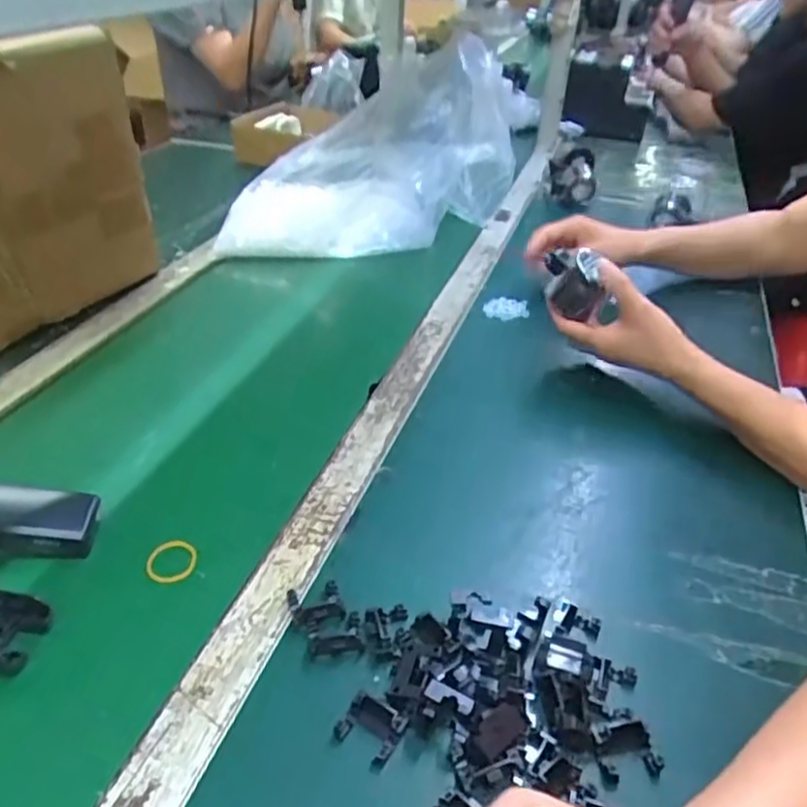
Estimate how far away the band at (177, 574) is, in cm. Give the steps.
Endpoints: (146, 561), (197, 561)
Physical span ≈ 3.8 cm
Apparent span = 197 − 146 = 51 px
Focal length ≈ 670 px
Depth = focal length × physical span / apparent span = 670 × 3.8 / 51 = 49.9 cm
